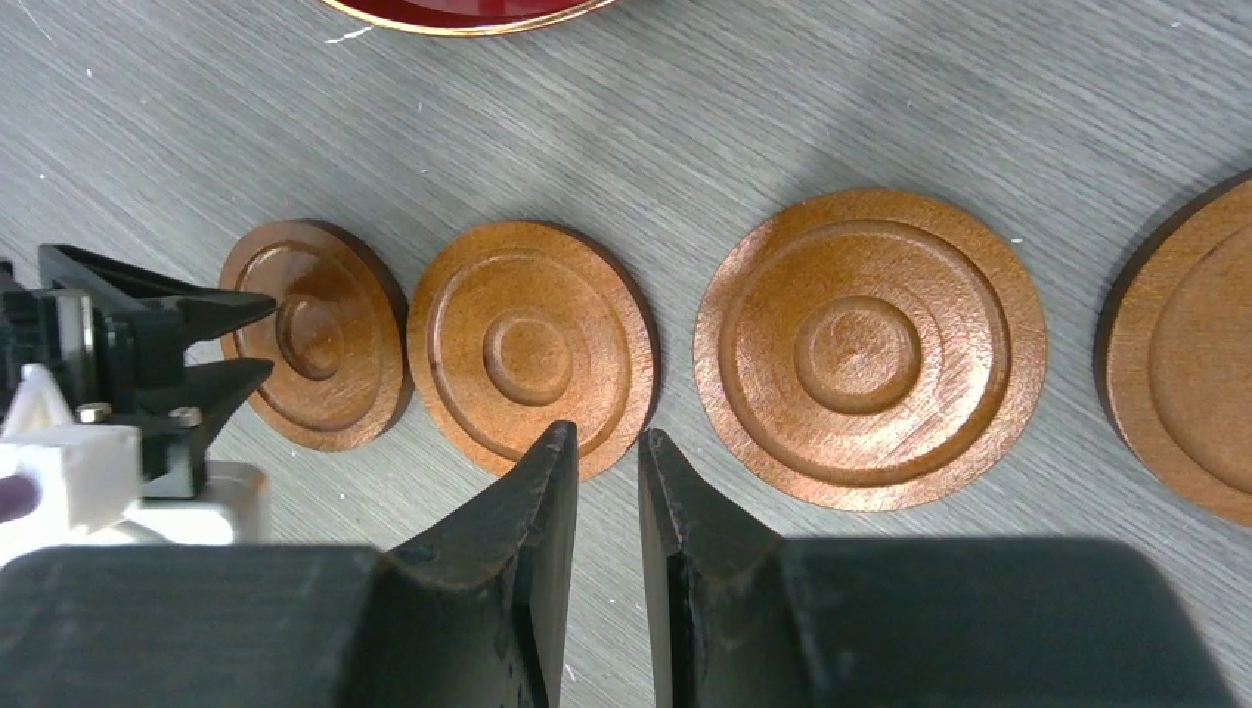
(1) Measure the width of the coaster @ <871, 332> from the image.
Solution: 107 mm
